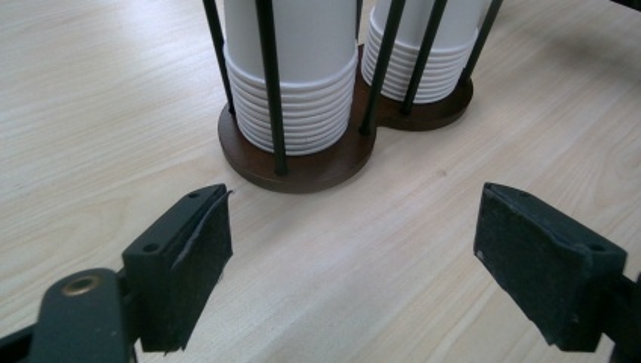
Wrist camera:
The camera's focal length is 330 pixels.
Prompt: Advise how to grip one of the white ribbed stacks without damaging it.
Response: Squeeze it gently and lift it straight up between the rods so it doesn't get crushed.

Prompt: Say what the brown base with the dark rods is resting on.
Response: a light wood-grain surface

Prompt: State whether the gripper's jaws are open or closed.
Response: open

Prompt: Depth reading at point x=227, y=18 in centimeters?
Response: 15.8 centimetres

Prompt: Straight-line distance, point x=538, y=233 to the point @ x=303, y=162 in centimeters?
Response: 14.3 centimetres

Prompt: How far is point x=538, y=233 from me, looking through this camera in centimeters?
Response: 7.2 centimetres

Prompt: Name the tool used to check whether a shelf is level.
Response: a spirit level

